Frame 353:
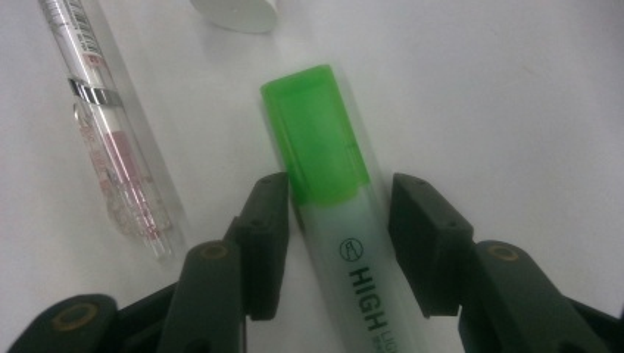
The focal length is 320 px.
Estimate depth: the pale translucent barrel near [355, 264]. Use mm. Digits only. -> 94
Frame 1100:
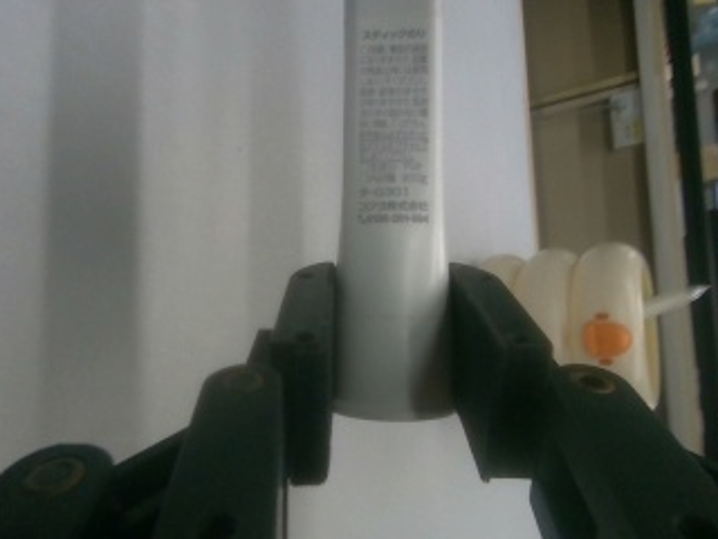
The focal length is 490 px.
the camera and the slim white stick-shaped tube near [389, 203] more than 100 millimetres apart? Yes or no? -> no
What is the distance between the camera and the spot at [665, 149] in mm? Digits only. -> 1247
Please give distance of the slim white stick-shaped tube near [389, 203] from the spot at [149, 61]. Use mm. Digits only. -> 99
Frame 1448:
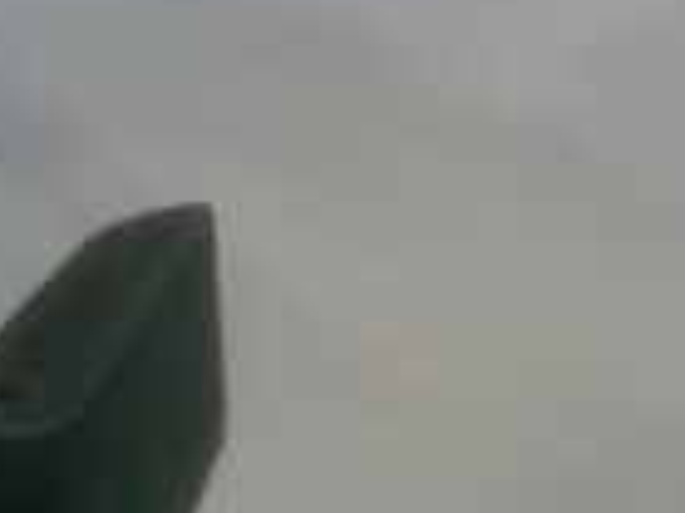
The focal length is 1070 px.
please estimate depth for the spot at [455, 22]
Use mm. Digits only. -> 306
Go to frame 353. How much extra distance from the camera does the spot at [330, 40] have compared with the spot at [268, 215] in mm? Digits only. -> 36
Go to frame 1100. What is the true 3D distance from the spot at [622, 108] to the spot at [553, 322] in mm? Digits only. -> 1502
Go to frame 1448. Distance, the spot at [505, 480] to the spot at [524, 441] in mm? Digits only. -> 9
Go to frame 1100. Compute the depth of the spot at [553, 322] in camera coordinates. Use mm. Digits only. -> 262
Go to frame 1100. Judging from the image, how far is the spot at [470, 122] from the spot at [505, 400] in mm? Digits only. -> 310
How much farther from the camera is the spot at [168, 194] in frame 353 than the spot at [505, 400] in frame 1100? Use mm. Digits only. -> 41
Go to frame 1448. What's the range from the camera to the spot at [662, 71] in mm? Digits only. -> 267
